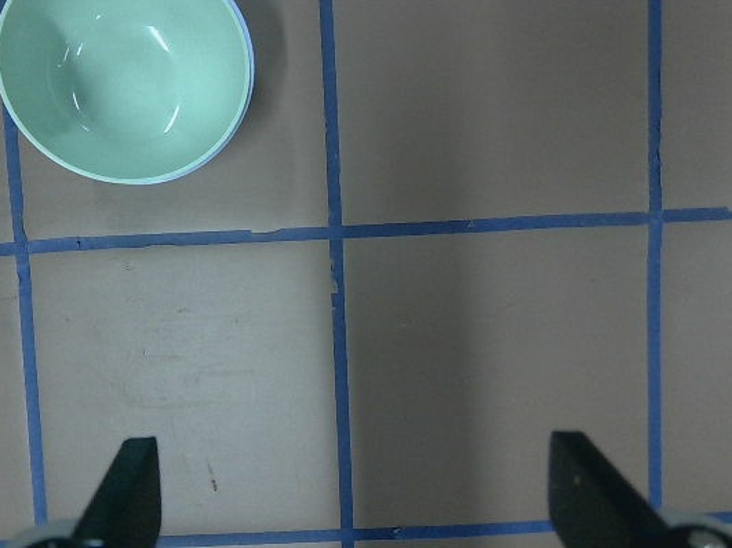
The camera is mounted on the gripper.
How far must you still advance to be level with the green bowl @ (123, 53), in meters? Roughly 0.325 metres.
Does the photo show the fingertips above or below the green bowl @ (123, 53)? In the photo, the fingertips are below the green bowl @ (123, 53).
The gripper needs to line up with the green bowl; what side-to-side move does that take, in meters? From here, 0.144 metres left.
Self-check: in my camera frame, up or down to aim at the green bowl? Up.
